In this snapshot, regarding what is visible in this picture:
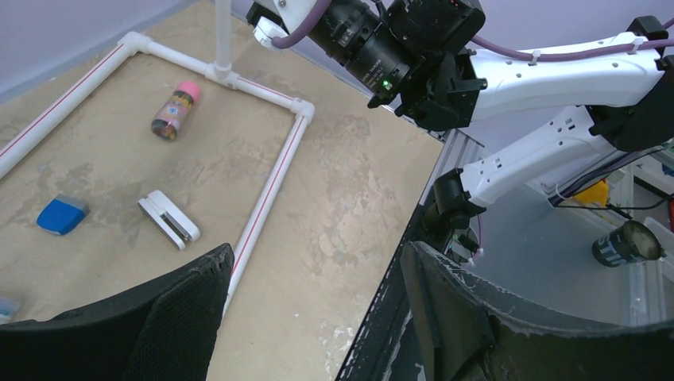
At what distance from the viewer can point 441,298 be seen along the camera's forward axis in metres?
0.11

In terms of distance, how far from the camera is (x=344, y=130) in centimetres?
75.2

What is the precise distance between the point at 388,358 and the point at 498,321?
0.51m

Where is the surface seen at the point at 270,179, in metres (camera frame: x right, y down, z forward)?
(-0.133, -0.026, 0.635)

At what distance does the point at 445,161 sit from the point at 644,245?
42.2 centimetres

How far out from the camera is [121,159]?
22.56 inches

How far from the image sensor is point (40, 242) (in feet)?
1.57

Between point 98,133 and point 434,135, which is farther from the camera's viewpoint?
point 434,135

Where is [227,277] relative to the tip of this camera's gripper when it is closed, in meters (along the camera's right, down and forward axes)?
(-0.038, 0.009, -0.011)

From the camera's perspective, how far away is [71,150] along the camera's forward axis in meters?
0.56

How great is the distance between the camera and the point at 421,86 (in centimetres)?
33.3

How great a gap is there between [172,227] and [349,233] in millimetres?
294

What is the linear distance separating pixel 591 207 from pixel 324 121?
26.28 inches

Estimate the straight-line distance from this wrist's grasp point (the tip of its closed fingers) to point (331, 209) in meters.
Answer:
0.49

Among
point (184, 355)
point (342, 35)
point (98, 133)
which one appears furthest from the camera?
point (98, 133)

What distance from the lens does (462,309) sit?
0.09 meters

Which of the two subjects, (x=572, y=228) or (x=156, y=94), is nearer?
(x=156, y=94)

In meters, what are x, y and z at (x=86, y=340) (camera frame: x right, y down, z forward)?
(-0.046, 0.026, 0.060)

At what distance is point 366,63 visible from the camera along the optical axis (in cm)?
31.7

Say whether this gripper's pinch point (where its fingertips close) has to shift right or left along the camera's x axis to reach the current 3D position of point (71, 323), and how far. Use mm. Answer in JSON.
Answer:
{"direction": "left", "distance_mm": 43}

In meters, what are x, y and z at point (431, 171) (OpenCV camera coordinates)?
(0.201, -0.049, 0.764)

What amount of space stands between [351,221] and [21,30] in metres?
0.64

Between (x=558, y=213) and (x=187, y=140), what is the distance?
828 mm

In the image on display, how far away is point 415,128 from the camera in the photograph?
2.692 ft

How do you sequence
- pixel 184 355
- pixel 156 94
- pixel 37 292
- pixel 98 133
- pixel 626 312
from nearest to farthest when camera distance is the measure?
pixel 184 355, pixel 37 292, pixel 98 133, pixel 156 94, pixel 626 312

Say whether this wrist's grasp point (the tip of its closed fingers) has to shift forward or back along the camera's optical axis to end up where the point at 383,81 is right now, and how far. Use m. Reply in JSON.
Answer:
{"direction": "forward", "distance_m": 0.174}

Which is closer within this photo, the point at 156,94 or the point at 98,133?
the point at 98,133
